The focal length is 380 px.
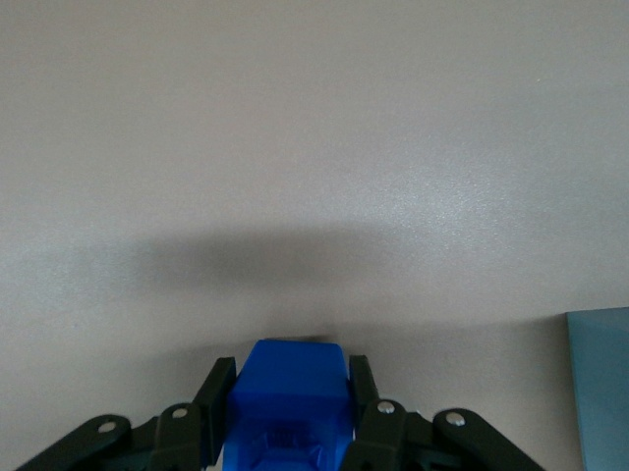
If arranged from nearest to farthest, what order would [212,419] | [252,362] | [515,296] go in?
1. [212,419]
2. [252,362]
3. [515,296]

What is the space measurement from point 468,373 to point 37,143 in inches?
10.52

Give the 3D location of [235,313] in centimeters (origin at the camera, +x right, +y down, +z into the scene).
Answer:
(-4.5, 4.2, 20.3)

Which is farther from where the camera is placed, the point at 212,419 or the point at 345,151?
the point at 345,151

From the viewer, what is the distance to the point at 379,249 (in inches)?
7.85

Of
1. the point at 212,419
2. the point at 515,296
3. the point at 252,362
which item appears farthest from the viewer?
the point at 515,296

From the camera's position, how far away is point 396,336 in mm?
198

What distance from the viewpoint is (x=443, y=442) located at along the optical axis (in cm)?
9.5

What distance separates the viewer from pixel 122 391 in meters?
0.21

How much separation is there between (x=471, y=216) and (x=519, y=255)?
1.25 inches

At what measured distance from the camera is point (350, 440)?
0.412ft

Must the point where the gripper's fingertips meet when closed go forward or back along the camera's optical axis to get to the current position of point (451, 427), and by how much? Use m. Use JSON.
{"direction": "back", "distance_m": 0.059}

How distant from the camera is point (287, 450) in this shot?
11.6 centimetres

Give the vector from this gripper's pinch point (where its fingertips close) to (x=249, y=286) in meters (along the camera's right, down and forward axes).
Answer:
(-0.028, -0.027, 0.048)

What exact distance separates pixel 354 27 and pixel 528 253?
15.1cm

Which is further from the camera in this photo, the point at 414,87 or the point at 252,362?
the point at 414,87

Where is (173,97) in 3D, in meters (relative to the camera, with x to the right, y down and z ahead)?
(-0.080, -0.077, 0.208)

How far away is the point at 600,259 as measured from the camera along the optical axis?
7.56 inches

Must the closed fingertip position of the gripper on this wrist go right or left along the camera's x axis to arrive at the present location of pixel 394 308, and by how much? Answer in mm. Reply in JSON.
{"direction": "right", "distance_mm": 49}

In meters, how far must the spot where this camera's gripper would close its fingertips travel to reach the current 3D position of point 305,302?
0.05

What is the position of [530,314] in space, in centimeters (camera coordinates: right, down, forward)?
(10.9, 4.0, 19.4)

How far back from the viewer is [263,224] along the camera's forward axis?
203 millimetres

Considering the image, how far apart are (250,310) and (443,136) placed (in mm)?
138

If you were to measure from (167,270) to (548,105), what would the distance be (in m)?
0.22

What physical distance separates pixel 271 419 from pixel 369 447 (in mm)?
50

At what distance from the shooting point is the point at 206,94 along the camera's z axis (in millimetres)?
207

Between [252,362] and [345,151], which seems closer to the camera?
[252,362]
